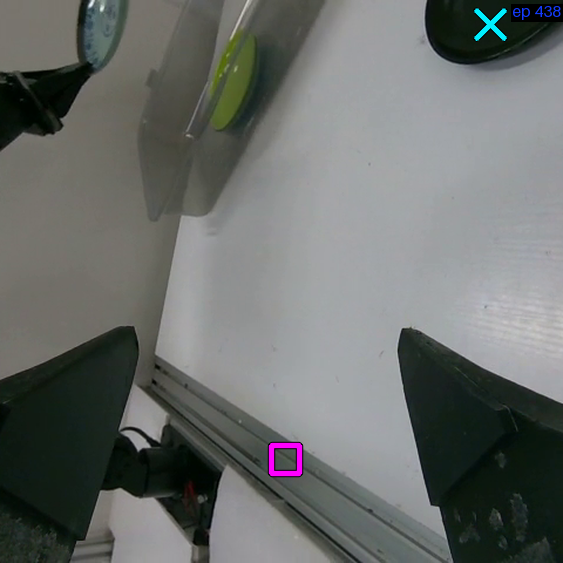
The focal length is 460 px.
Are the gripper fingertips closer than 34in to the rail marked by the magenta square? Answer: yes
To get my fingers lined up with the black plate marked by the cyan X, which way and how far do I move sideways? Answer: right by 6.2in
